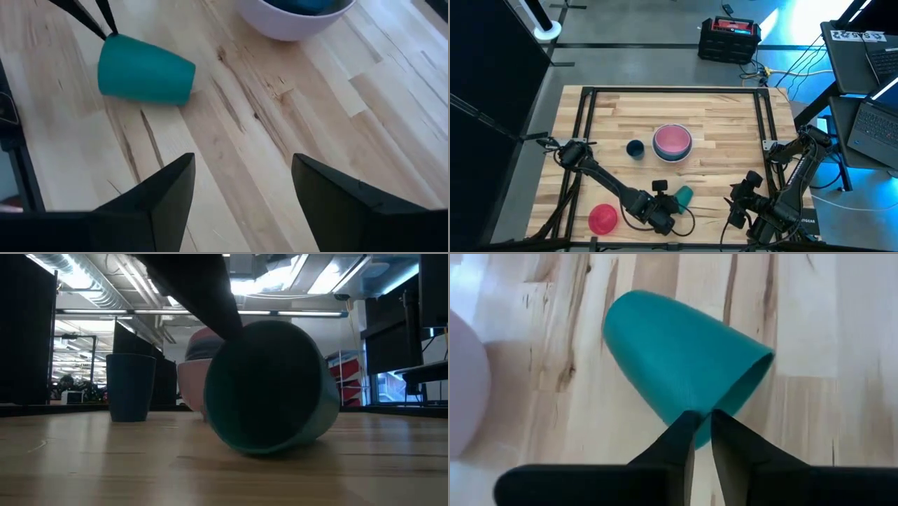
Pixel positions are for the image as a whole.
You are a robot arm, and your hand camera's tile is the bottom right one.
Looking at the picture, what's the actual width of the green cup at <674, 352> (centimetres)? Roughly is fine. Return JSON.
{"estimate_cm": 7}
Along the viewing direction, how far away is the green cup at <674, 352> (centimetres)? Roughly is fine. Return JSON.
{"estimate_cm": 12}
How long is the green cup at <674, 352> physically (centimetres)? Roughly is fine. Return JSON.
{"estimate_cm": 11}
